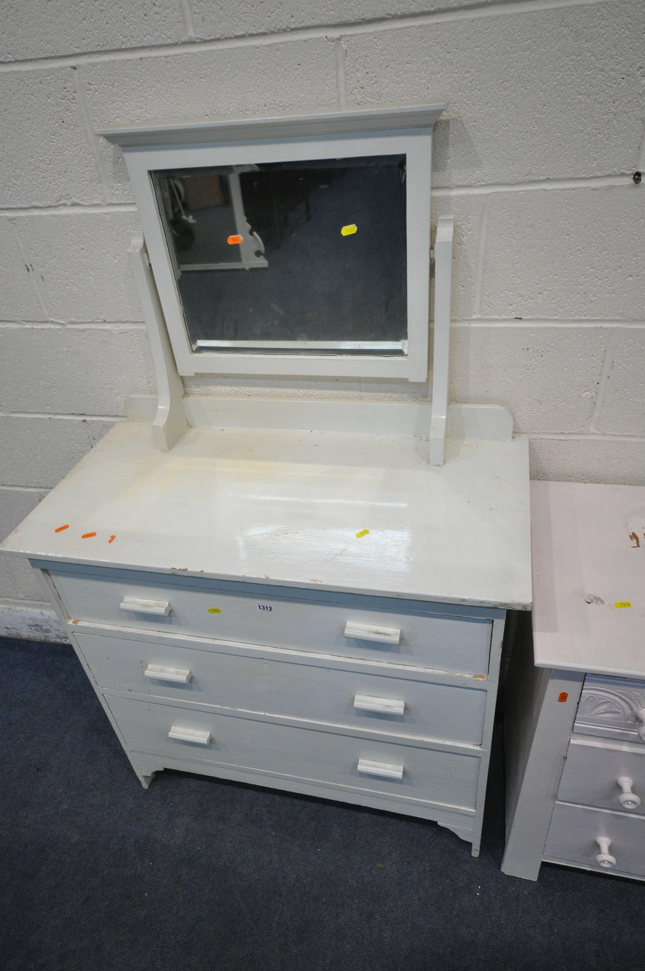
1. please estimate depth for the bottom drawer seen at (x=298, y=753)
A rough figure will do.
Approx. 5 feet.
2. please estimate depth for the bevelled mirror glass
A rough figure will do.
Approx. 4 feet.
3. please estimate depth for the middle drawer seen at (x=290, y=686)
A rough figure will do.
Approx. 5 feet.
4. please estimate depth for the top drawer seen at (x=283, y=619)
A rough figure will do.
Approx. 4 feet.
